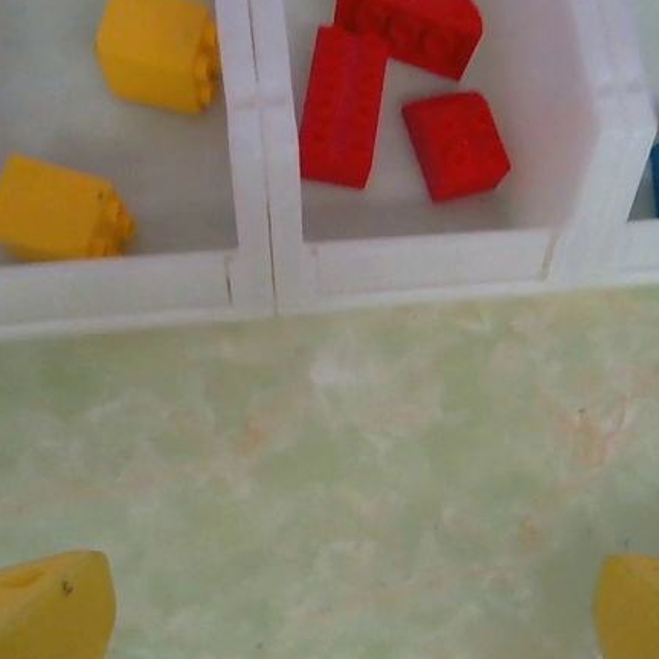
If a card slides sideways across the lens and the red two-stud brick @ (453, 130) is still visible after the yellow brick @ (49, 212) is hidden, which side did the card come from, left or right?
Left.
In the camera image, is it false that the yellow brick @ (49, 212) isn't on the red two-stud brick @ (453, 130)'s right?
No.
